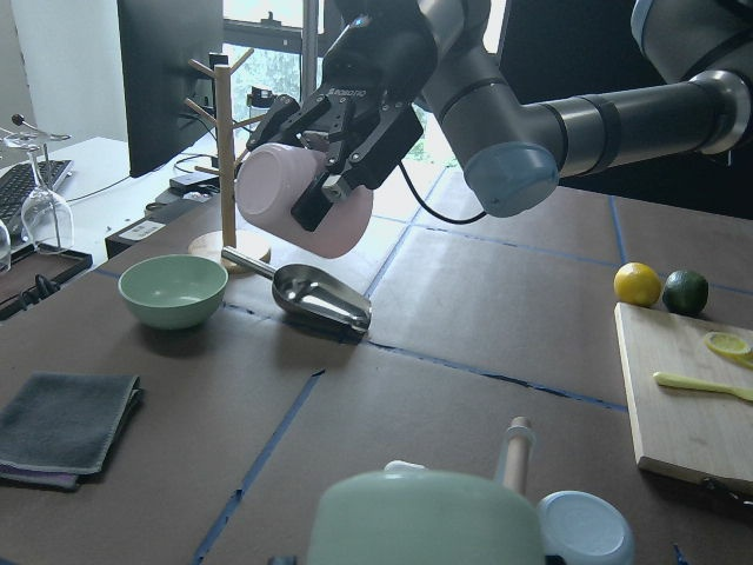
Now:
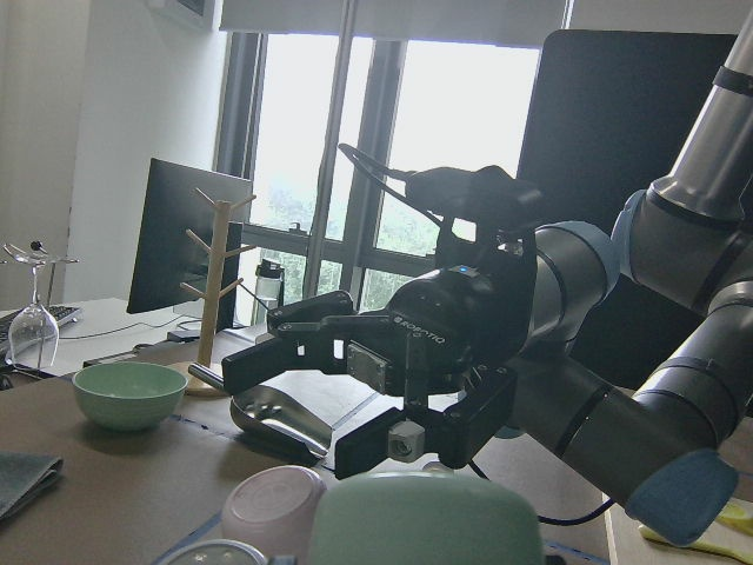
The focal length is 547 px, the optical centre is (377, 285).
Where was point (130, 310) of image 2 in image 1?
[133, 171]
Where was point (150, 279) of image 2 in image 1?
[145, 138]
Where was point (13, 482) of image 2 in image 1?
[104, 408]
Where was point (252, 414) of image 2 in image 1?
[293, 295]
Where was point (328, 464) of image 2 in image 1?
[372, 337]
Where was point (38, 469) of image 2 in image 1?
[122, 391]
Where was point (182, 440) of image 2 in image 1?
[235, 330]
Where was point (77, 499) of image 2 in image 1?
[164, 413]
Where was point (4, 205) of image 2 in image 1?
out of view
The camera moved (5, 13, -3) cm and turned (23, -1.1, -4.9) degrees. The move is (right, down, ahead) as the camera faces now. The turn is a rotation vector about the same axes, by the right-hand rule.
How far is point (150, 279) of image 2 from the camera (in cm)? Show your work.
Match in image 1: (145, 138)
Lens distortion: small
With the camera's turn undone = (145, 138) rotated by (-23, 1.1, 4.9) degrees = (168, 343)
Parallax in y = 343 - 279 = 64 px
Pixels from centre = 343 - 285 = 58 px
Depth = (focal length * move down - pixels from centre * move ahead) / parallax = (547 * 13 - 58 * (-3)) / 64 = (7111 - (-174)) / 64 = 7285 / 64 = 113.8 cm
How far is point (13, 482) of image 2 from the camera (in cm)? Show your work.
Match in image 1: (104, 408)
Lens distortion: small
With the camera's turn undone = (104, 408) rotated by (-23, 1.1, 4.9) degrees = (46, 644)
Parallax in y = 644 - 482 = 162 px
Pixels from centre = 644 - 285 = 359 px
Depth = (focal length * move down - pixels from centre * move ahead) / parallax = (547 * 13 - 359 * (-3)) / 162 = (7111 - (-1077)) / 162 = 8188 / 162 = 50.5 cm
